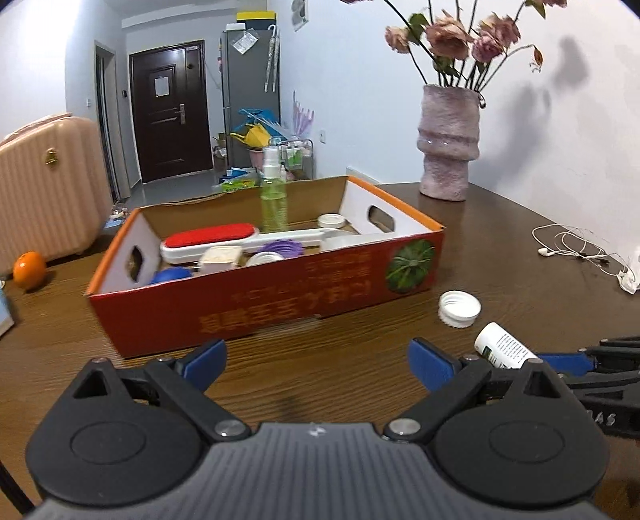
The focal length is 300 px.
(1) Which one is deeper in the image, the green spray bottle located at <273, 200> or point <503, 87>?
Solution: point <503, 87>
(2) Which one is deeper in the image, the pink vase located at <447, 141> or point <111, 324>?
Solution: the pink vase located at <447, 141>
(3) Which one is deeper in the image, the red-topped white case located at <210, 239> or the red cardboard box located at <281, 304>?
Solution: the red-topped white case
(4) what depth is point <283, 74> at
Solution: 235.9 centimeters
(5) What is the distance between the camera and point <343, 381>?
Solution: 21.1 centimeters
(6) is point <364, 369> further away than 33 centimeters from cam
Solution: no
